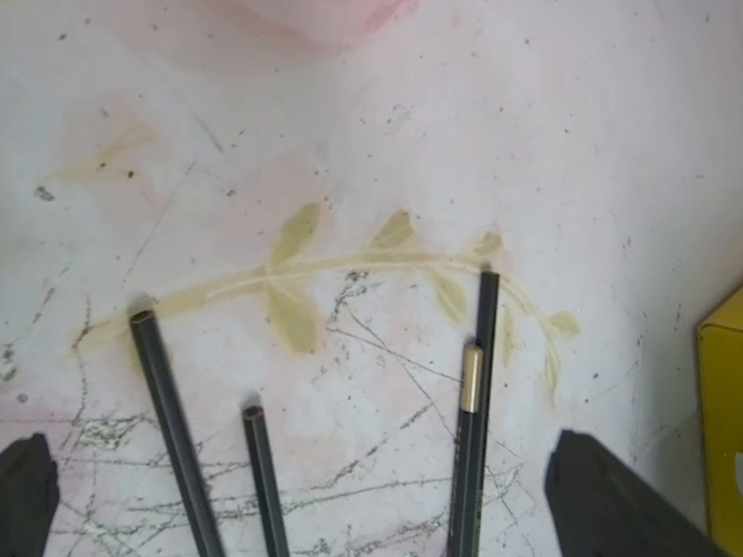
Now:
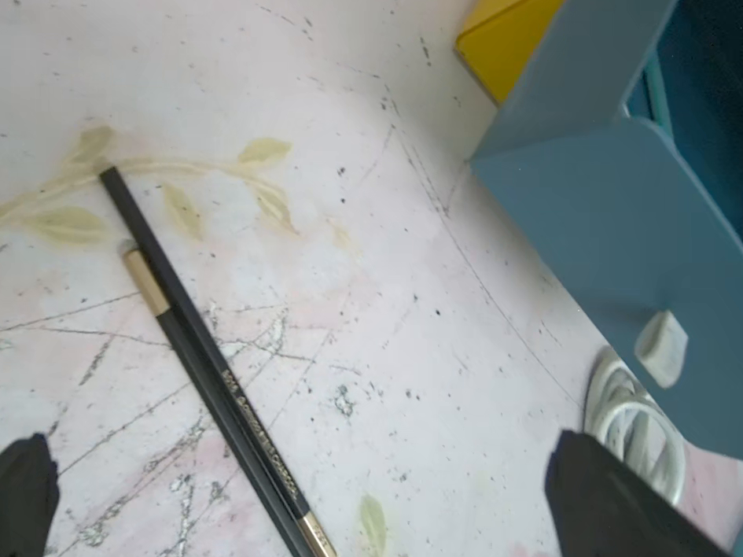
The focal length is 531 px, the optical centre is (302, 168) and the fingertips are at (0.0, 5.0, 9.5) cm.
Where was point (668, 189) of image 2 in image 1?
out of view
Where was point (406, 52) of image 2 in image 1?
[667, 308]
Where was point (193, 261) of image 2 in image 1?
[494, 381]
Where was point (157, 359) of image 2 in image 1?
[443, 444]
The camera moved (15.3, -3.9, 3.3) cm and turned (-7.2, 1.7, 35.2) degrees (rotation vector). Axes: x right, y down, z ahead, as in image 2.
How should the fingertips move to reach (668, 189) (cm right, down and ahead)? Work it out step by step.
Same point in image 1: out of view, so can't triangulate
Estimated depth ≈ 15.9 cm
Right of the camera = (x - centre x) × depth / focal length = (668 - 302) × 15.9 / 531 = 11.0 cm
Down from the camera = (y - centre y) × depth / focal length = (189 - 168) × 15.9 / 531 = 0.6 cm
Offset = (right, down, depth) - fingertips = (11.0, 0.6, 15.9) - (0.0, 5.0, 9.5) = (11.0, -4.4, 6.4) cm
Would the fingertips close on that exact spot? no
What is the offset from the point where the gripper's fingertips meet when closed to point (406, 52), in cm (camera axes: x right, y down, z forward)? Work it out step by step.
Same point in image 1: (667, 308)
Lens distortion: small
Without the rotation = (667, 308) rotated by (7.2, -1.7, -35.2) degrees = (640, 16)
Disparity in x = 640 - 406 = 234 px
Pixels from centre = 640 - 302 = 338 px
Depth = (focal length × move right - pixels from centre × move ahead) / disparity = (531 × 15.3 - 338 × 3.3) / 234 = (8124.3 - 1115.4) / 234 = 7008.9 / 234 = 30.0 cm
Right of the camera ≈ 5.8 cm
Down from the camera ≈ -6.2 cm
Offset = (right, down, depth) - fingertips = (5.8, -6.2, 30.0) - (0.0, 5.0, 9.5) = (5.8, -11.2, 20.5) cm
Would the fingertips close on that exact spot? no
